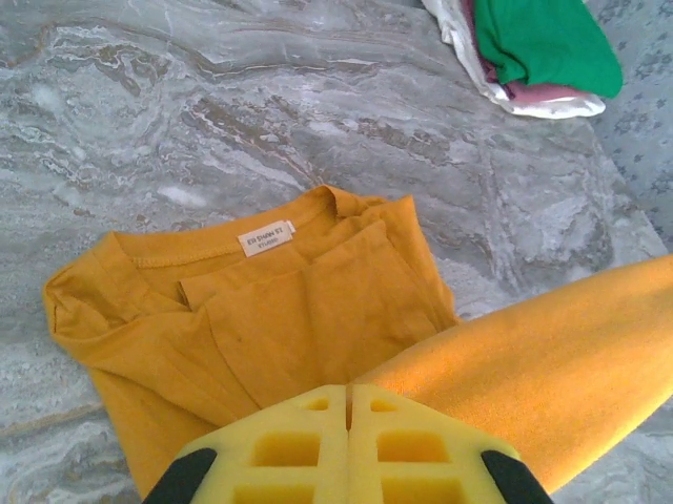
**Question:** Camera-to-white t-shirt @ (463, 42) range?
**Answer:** roughly 0.546 m

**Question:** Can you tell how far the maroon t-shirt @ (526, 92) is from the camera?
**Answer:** roughly 0.526 m

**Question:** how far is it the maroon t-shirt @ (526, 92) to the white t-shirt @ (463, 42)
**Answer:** roughly 0.108 m

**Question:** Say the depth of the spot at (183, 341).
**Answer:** roughly 0.245 m

